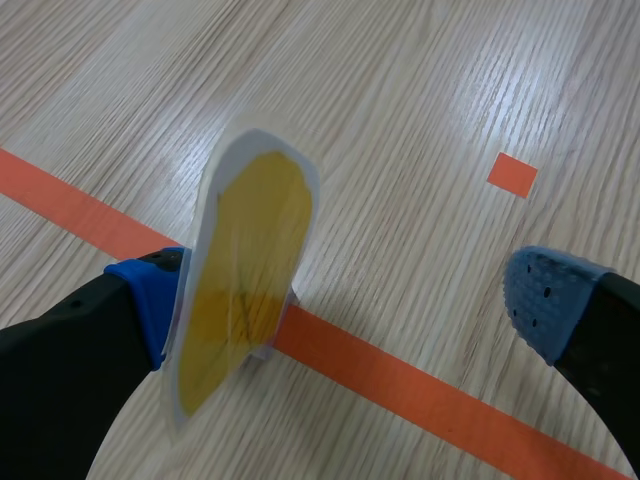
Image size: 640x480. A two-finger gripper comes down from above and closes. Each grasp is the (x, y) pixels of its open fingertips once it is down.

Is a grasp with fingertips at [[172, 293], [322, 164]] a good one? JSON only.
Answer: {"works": false, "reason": "slips"}

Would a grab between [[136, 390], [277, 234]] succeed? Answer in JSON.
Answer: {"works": false, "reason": "finger_hits_object"}

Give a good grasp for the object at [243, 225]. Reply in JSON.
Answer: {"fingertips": [[161, 219], [308, 316]]}

